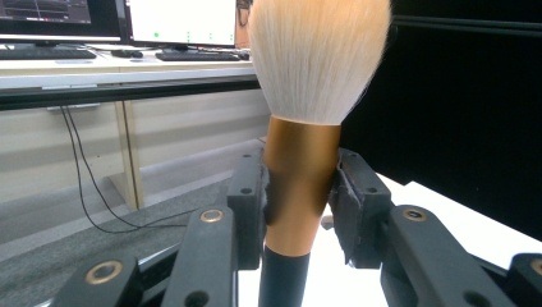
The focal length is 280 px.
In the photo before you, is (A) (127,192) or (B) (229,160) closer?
(A) (127,192)

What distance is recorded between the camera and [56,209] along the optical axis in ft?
4.50

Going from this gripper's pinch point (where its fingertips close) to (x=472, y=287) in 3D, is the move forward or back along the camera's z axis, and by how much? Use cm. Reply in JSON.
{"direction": "back", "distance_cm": 6.6}

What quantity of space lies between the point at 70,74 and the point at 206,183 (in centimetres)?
97.8

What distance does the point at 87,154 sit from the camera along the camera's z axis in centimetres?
117.5

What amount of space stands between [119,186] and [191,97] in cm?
59.3

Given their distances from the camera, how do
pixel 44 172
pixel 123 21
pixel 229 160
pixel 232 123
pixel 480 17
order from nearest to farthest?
1. pixel 480 17
2. pixel 44 172
3. pixel 123 21
4. pixel 232 123
5. pixel 229 160

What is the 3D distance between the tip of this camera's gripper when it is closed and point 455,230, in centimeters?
49.2

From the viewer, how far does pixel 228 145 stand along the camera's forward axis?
1.71 metres

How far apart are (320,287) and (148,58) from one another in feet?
4.45

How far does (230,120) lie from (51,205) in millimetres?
1014

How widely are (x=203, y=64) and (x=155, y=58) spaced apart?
9.67 inches

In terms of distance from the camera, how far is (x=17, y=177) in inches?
41.01

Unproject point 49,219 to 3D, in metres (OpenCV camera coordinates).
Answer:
(-1.055, 0.313, 1.305)

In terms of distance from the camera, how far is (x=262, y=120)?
1.82 m

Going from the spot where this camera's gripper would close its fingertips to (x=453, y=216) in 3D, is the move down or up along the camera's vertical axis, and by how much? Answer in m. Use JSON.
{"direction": "down", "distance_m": 0.111}

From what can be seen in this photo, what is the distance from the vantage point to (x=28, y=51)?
1116mm

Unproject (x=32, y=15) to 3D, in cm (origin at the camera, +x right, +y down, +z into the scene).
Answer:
(-99.2, -57.1, 114.6)

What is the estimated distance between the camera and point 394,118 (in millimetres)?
1151

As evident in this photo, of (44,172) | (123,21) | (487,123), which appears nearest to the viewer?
(487,123)

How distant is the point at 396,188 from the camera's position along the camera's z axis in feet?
1.93

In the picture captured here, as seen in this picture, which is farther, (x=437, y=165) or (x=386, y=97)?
(x=386, y=97)

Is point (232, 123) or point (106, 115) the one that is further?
point (232, 123)

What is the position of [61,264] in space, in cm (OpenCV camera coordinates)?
(-84.4, 44.6, 110.8)

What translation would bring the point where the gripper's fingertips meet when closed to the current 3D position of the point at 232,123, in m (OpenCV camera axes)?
(-0.245, -0.186, 1.544)

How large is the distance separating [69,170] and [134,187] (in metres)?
0.30

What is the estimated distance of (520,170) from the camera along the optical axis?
825 mm
